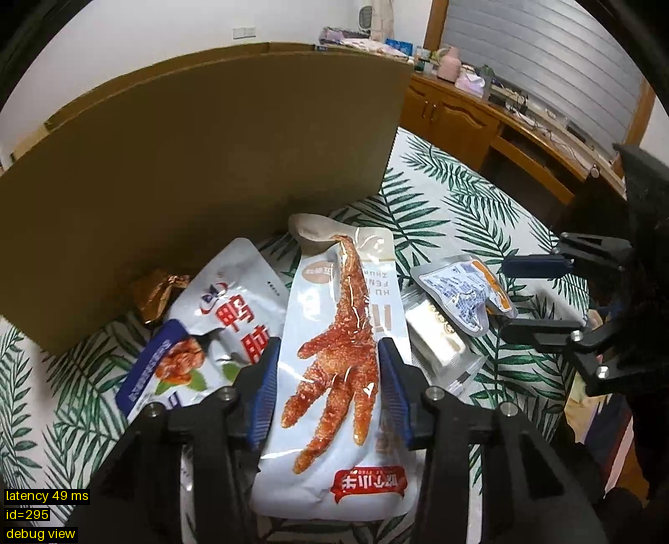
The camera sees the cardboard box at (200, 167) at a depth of 102 mm.
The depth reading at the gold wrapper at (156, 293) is 128 mm.
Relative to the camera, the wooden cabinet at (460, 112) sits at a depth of 991 mm.
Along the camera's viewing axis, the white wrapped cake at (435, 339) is 143 mm out.
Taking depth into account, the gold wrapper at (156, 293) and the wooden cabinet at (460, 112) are 1428 mm apart.
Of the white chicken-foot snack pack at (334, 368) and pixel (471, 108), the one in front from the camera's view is the white chicken-foot snack pack at (334, 368).
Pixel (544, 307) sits 181 mm from the camera.
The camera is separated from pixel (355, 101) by 126 mm.
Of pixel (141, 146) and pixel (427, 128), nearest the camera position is pixel (141, 146).
